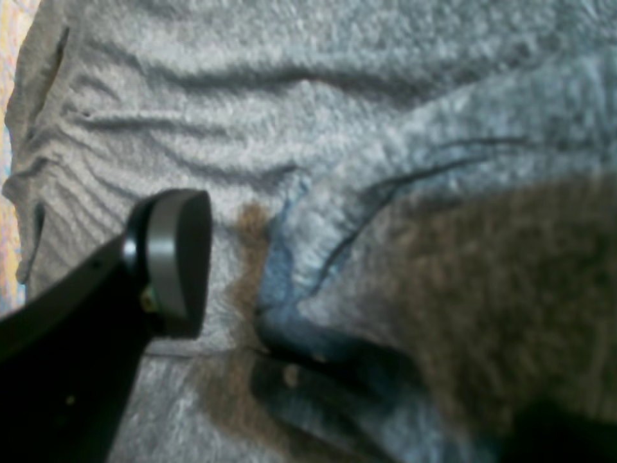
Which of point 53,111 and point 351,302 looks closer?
point 351,302

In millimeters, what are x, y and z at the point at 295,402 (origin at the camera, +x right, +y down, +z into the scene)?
(-4, 55, 113)

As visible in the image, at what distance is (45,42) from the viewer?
0.334m

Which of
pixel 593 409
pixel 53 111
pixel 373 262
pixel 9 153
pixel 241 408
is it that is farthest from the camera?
pixel 9 153

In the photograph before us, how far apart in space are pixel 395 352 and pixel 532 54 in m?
0.076

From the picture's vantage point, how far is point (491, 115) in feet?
0.284

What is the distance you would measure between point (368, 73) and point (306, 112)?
0.028 meters

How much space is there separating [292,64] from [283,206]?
50mm

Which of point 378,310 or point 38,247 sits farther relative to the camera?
point 38,247

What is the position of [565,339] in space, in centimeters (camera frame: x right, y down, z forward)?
(4.7, 2.0, 6.9)

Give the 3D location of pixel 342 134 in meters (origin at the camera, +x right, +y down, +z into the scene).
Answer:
(0.011, -0.032, 0.120)

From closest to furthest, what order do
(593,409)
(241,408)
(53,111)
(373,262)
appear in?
1. (593,409)
2. (373,262)
3. (241,408)
4. (53,111)

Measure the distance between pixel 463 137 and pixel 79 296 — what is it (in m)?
0.092

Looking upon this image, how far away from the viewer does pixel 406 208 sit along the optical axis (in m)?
0.088

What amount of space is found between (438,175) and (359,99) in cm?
4.5

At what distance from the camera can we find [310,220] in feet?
0.340

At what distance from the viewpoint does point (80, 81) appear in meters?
0.270

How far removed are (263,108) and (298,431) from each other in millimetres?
119

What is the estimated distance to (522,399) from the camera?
72 millimetres

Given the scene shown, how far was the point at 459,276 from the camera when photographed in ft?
0.257

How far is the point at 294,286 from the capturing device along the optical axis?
0.122 metres

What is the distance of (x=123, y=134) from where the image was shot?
8.86 inches

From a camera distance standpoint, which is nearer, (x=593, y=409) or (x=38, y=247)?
(x=593, y=409)
